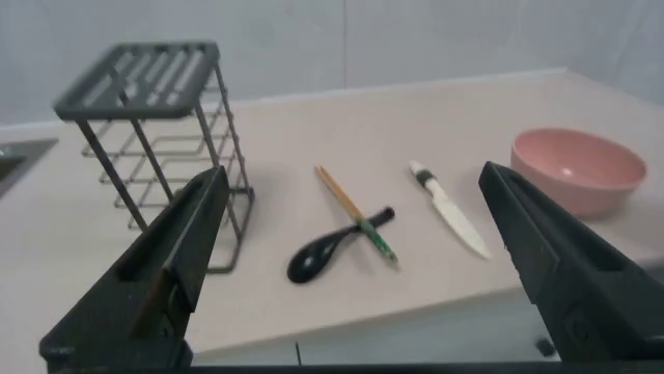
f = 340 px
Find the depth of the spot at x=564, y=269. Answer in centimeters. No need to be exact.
8cm

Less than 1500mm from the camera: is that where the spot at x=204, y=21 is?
Yes

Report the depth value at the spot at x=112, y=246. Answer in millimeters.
432mm

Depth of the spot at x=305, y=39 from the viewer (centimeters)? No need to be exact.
75cm

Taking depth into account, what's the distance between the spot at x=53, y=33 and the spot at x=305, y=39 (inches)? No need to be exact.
19in

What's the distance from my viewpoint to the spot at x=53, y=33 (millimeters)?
641mm

